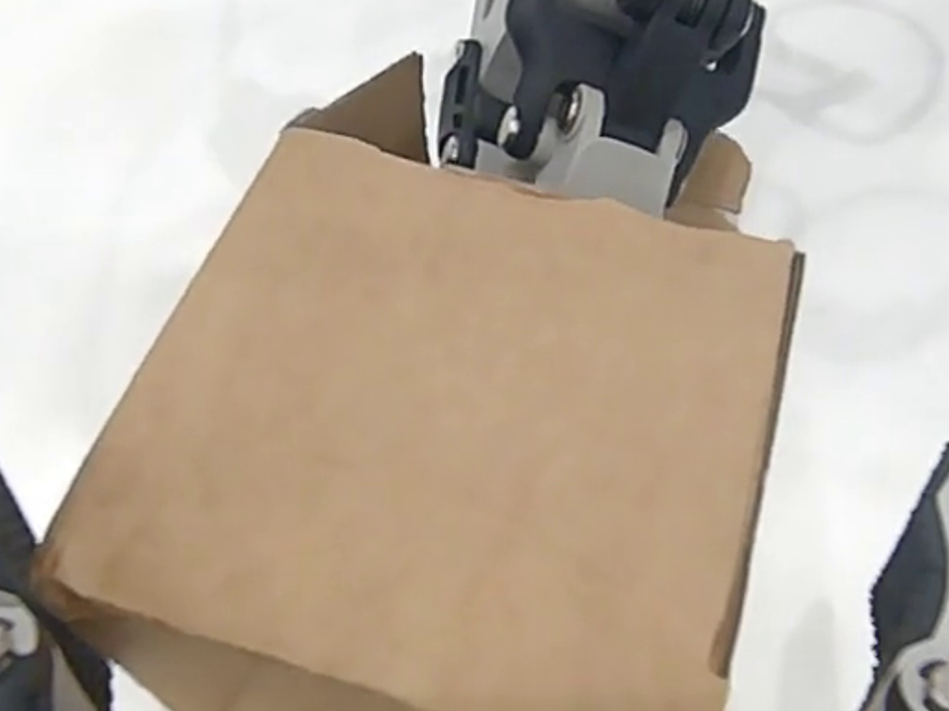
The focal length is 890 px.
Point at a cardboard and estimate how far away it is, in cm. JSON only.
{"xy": [416, 505], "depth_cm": 9.7}
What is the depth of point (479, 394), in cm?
10.6
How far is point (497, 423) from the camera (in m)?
0.10
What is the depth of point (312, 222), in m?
0.12
